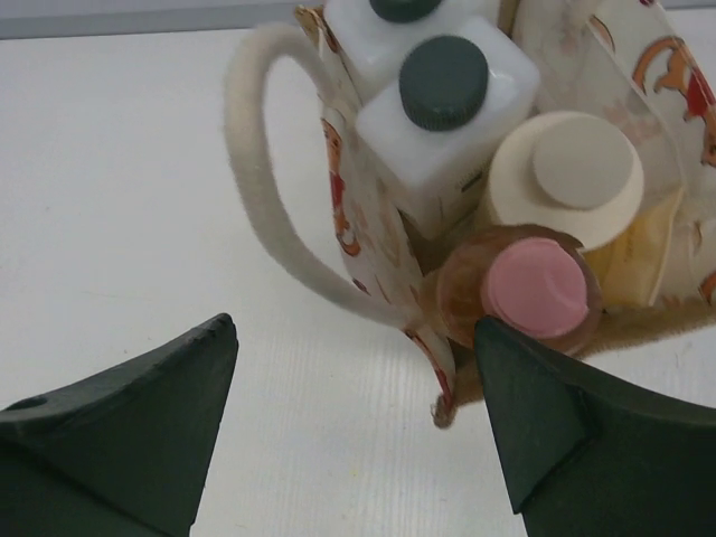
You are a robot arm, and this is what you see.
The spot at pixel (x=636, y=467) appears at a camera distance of 6.4cm.
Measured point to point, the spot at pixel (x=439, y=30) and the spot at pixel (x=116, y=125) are 35.7cm apart.
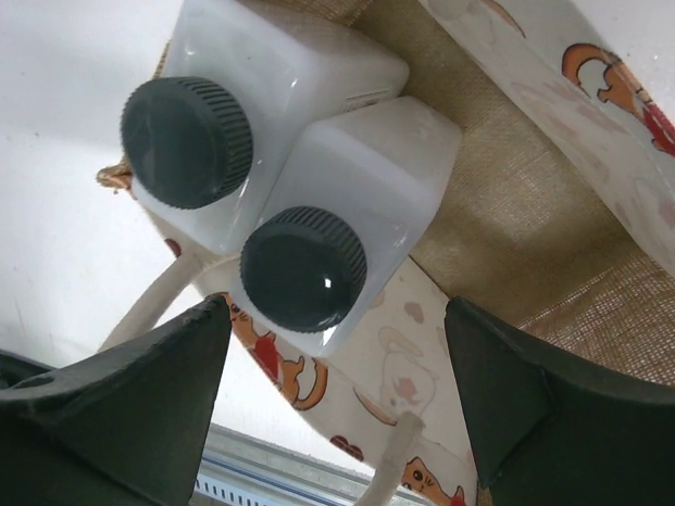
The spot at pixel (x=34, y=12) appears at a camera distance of 32.3cm.
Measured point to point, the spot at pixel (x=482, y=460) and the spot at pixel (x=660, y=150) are 10.0cm apart.
